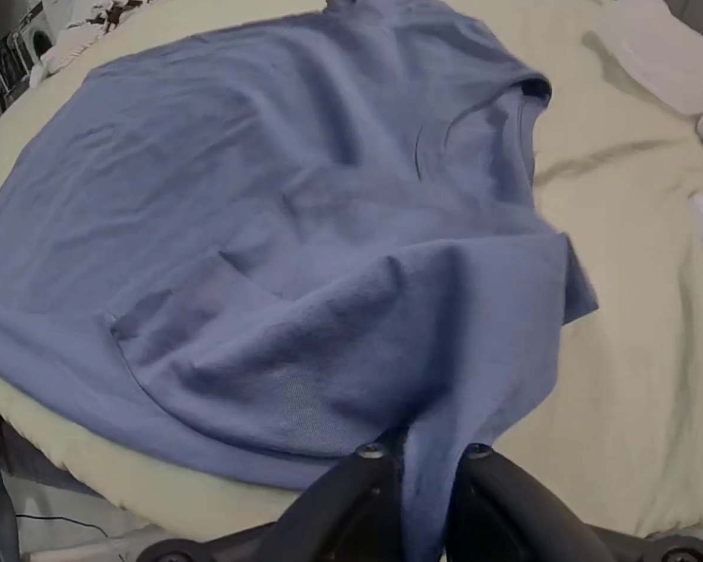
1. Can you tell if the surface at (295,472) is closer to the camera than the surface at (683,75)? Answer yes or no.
Yes
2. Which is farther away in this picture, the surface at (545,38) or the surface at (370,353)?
The surface at (545,38)
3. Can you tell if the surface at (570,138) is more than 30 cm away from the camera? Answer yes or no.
No
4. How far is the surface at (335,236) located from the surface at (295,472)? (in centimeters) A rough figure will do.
12 cm
